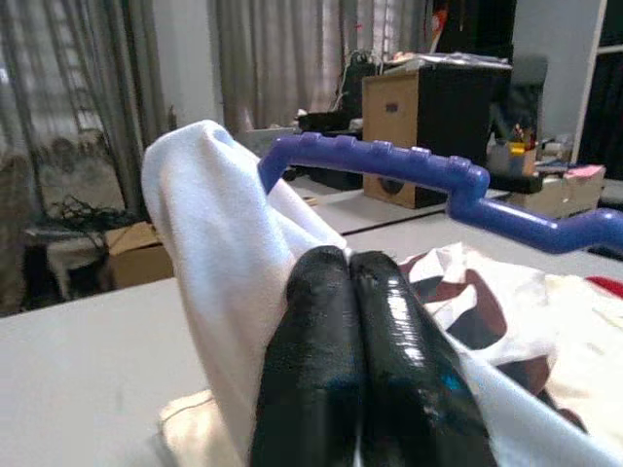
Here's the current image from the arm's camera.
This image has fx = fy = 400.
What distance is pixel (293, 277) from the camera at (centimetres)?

8.9 centimetres

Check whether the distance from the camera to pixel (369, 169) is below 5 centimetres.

No

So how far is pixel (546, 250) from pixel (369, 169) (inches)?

1.7 inches

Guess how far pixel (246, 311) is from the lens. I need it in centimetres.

10.1 centimetres

